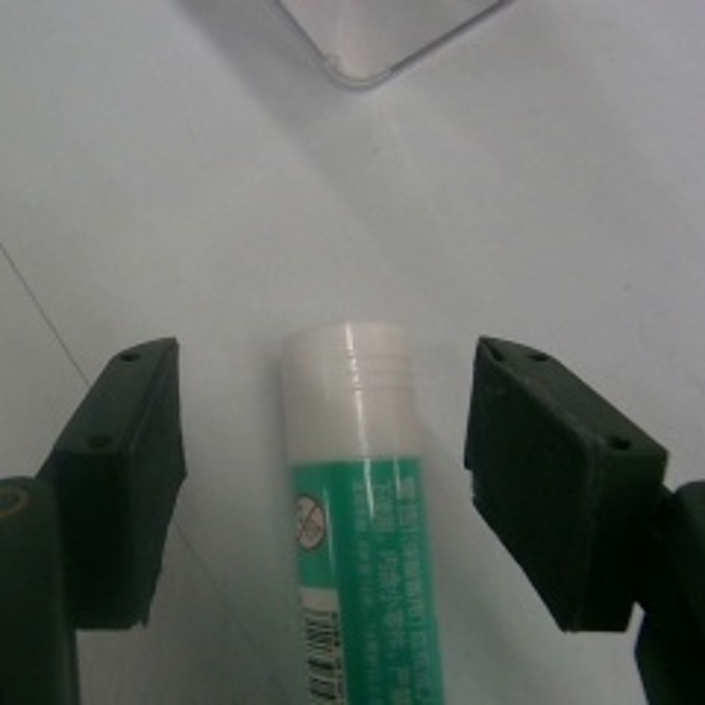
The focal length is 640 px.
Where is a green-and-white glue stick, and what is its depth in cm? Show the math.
Location: (351, 403)
Edges: (297, 522), (425, 510)
Apparent size = √((425 - 297)² + (522 - 510)²) = 129 px
Real size ≈ 2.3 cm
Distance = focal length · real size / apparent size = 640 · 2.3 / 129 = 11.4 cm
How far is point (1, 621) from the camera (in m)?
0.052
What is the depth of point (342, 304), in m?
0.146
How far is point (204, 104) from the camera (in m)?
0.159
